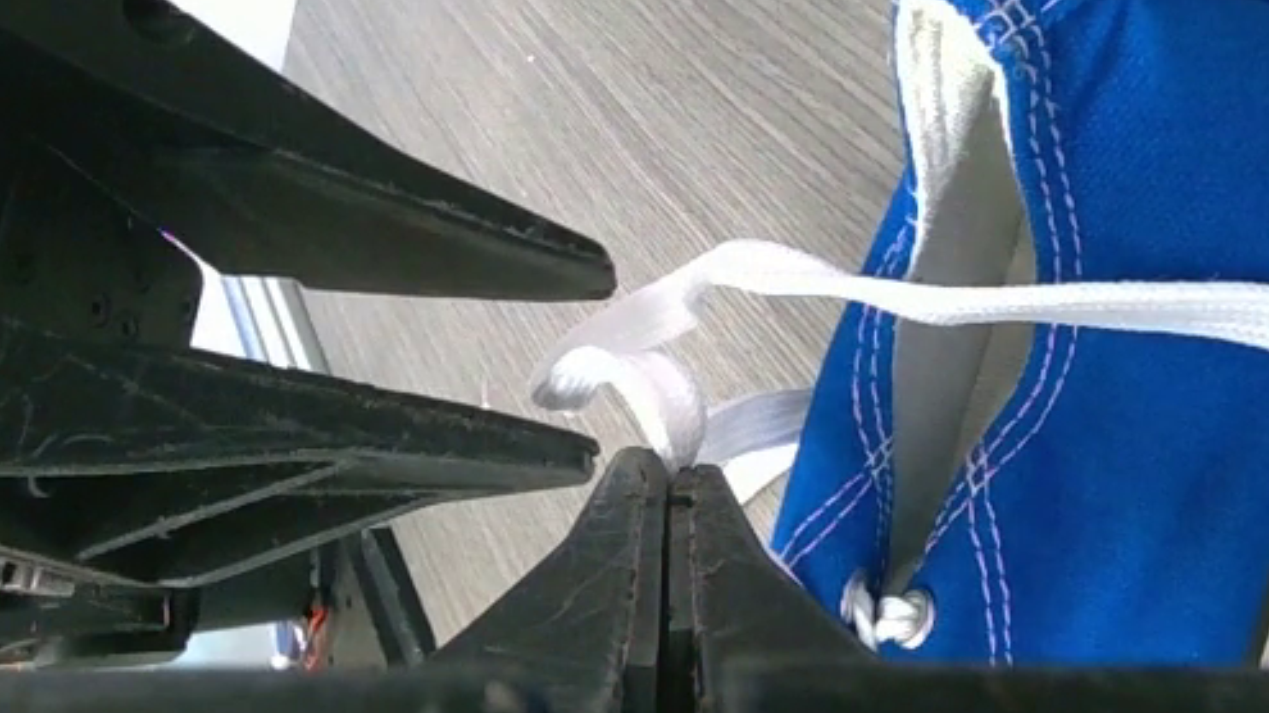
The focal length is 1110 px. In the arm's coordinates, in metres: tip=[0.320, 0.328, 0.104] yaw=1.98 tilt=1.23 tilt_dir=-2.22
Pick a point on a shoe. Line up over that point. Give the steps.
Shoe: pixel (1098, 419)
Going straight down, the gripper lands at: (854, 468)
Error right in the image ≈ 0.029 m
Error up in the image ≈ 0.007 m
Image right, in the arm's axes = (cos(yaw), sin(yaw)) = (cos(1.98), sin(1.98)) = (-0.398, 0.917)
Image up, in the arm's axes = (-sin(yaw), cos(yaw)) = (-0.917, -0.398)
Move = error right × image right + error up × image up = 0.029 × (-0.398, 0.917) + 0.007 × (-0.917, -0.398) = (-0.018, 0.024) m
New position = tip + move = (0.320, 0.328) + (-0.018, 0.024) = (0.302, 0.352) m
Distance to move = √((-0.018)² + 0.024²) = 0.030 m
Lined up before moving (within 0.02 m)? 0.030 ≥ 0.02, so no
